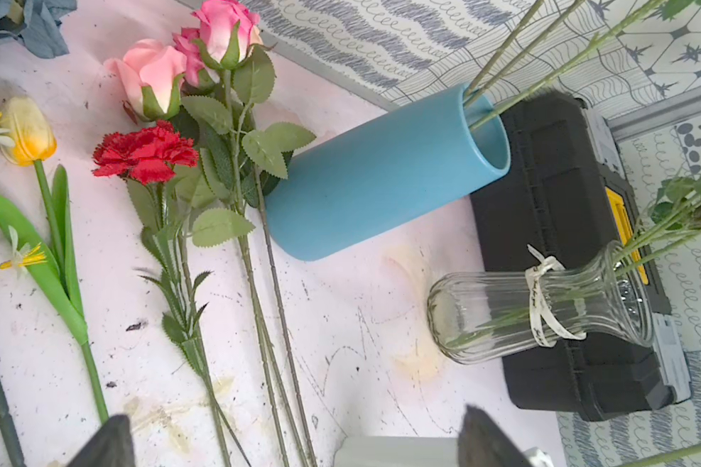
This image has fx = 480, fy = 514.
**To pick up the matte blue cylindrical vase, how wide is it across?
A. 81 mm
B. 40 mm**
A.

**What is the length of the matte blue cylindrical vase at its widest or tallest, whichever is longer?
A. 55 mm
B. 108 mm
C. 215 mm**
C.

